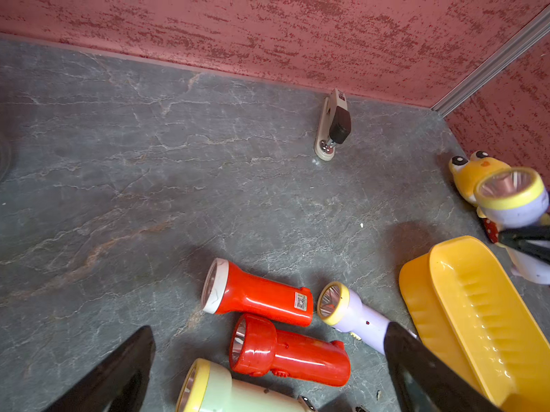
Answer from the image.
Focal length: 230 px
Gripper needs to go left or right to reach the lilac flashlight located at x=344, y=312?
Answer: Right for the lilac flashlight located at x=344, y=312.
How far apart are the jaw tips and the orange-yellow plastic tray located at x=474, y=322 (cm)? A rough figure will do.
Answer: About 44 cm from the orange-yellow plastic tray located at x=474, y=322.
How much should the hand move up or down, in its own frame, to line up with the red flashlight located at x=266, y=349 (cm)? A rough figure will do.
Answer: For the arm to point straight at the red flashlight located at x=266, y=349, its up/down shift in the tool frame is 11 cm down.
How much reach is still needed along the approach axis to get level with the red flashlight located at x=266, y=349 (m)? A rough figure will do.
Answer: Approximately 0.07 m.
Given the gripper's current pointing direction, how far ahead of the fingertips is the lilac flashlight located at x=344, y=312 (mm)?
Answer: It's 110 mm.
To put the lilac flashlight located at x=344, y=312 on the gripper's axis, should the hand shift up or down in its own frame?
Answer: To aim directly at the lilac flashlight located at x=344, y=312, the end effector must shift, in its own frame, down.
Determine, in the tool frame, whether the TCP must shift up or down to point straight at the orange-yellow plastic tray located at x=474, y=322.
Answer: For pointing at the orange-yellow plastic tray located at x=474, y=322, the required vertical shift in the gripper's frame is down.
